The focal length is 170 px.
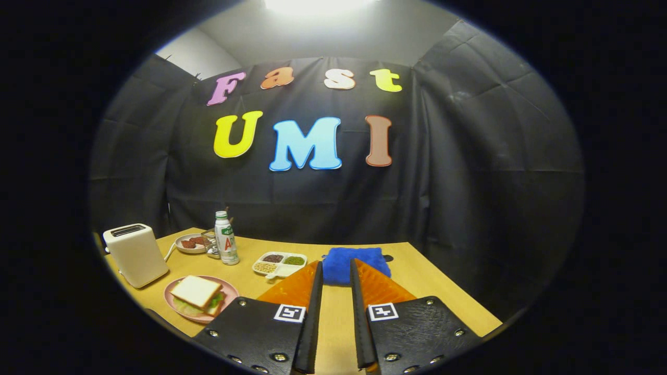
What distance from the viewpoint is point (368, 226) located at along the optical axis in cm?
83.0

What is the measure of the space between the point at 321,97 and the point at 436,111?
66.7cm

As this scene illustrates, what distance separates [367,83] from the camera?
82.6cm

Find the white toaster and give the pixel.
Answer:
(136, 253)

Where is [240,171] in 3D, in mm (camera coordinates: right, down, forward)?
(-532, -144, 809)

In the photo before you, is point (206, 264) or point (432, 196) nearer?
point (206, 264)

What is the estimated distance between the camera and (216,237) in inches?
16.79

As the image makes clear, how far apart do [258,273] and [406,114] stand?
3.610 ft

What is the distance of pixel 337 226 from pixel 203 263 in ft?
2.081

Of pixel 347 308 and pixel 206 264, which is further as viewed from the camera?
pixel 206 264

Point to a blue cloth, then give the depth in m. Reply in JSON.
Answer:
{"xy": [339, 265], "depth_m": 0.405}

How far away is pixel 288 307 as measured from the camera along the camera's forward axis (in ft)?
0.212

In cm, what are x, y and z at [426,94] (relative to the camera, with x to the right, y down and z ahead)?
(55.0, -72.3, 78.5)

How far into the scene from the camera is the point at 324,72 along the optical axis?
0.819m

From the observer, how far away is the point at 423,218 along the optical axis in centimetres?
80.5

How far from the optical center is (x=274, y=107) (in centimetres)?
81.7

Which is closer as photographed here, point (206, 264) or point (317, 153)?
point (206, 264)

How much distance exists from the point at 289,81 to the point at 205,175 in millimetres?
853

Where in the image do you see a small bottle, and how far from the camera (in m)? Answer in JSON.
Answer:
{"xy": [225, 238], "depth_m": 0.434}

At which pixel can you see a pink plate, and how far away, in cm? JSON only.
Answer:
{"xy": [229, 289], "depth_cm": 28.7}

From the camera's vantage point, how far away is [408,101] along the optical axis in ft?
2.727
